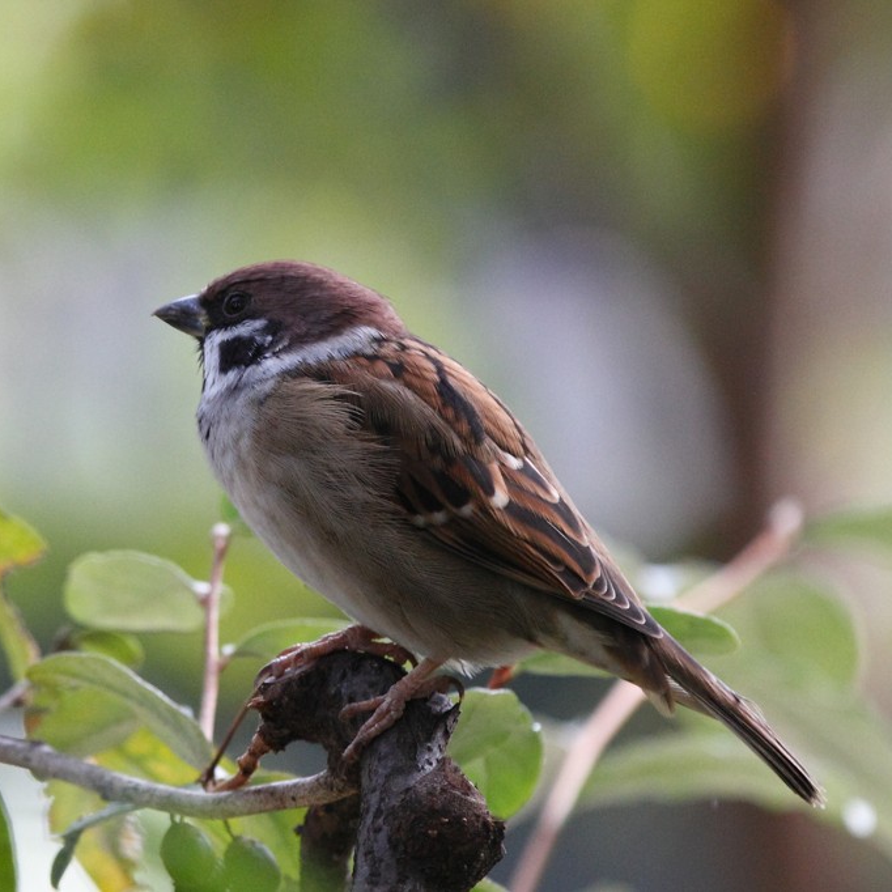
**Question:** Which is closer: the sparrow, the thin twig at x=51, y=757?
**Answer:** the thin twig

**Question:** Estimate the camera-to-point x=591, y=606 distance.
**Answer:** 27.0 centimeters

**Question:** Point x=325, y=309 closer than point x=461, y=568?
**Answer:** no

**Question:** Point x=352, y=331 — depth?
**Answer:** 32.5 centimeters

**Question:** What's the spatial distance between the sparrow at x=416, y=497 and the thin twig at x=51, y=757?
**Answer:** 8.8 centimeters

